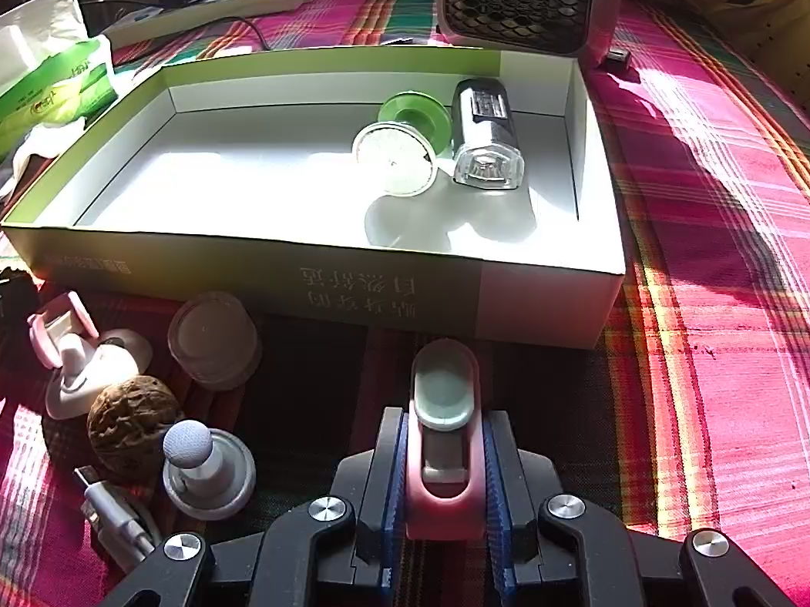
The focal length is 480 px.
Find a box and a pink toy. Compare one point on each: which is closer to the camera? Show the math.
Box: at (217, 176), depth ≈ 20.2 cm
Pink toy: at (444, 488), depth ≈ 9.8 cm
Depths: 9.8 < 20.2
Closer: pink toy
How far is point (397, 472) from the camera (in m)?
0.091
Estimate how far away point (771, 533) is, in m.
0.099
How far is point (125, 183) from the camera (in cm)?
20.3
